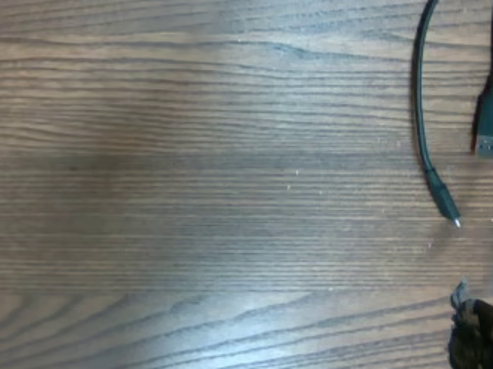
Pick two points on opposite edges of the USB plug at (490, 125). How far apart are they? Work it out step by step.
Physical size ≈ 4.1 cm
Opposite edges: (489, 158), (492, 91)
Size in pixels = √((492 - 489)² + (158 - 91)²) = 67 px
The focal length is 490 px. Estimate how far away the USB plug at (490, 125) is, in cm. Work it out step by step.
Distance = focal length × physical size / size in pixels = 490 × 4.1 / 67 = 30.0 cm
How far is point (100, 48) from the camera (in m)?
0.29
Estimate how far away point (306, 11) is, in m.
0.29
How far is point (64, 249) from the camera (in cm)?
30.8
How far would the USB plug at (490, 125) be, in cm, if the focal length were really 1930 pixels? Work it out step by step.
Distance = focal length × physical size / size in pixels = 1930 × 4.1 / 67 = 118.1 cm
